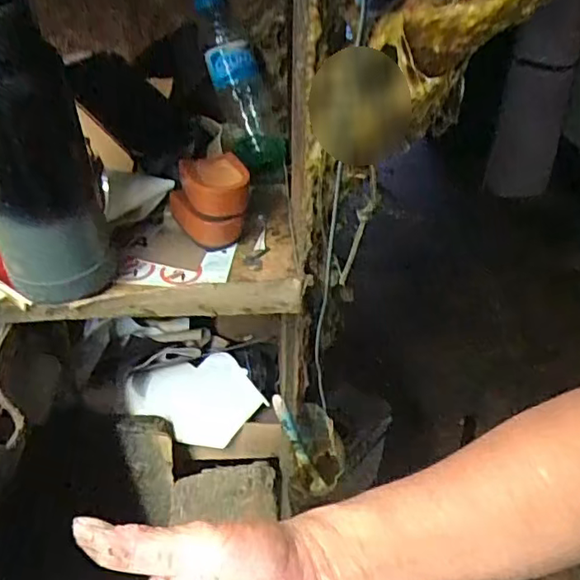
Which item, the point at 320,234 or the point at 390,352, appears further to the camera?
the point at 390,352

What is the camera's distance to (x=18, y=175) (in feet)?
1.43

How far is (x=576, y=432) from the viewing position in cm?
35.7

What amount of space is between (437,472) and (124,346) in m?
0.48

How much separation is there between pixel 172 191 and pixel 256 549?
0.38m

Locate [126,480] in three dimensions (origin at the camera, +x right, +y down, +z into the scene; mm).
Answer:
(-179, 208, 655)

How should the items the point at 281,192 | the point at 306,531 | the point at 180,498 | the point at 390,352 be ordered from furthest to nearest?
the point at 390,352 → the point at 281,192 → the point at 180,498 → the point at 306,531

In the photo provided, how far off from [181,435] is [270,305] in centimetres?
27.1

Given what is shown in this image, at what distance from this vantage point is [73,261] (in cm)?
48.6

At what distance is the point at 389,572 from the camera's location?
32.9cm

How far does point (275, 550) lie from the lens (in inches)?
12.33

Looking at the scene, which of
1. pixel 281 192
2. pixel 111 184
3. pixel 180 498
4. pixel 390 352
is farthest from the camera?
pixel 390 352

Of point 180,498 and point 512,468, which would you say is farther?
point 180,498

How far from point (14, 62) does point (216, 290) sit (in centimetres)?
22.7

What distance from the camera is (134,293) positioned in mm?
512

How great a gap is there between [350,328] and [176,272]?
0.58m

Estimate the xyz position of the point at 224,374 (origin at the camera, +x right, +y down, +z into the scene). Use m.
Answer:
(-0.080, 0.103, 0.738)

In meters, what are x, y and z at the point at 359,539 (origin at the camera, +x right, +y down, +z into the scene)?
(0.039, 0.138, 0.334)

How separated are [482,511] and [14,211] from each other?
0.38 meters

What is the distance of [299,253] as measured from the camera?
539 mm

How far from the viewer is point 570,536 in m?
0.34

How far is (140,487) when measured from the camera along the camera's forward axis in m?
0.66

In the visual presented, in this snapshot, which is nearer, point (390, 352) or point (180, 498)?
point (180, 498)
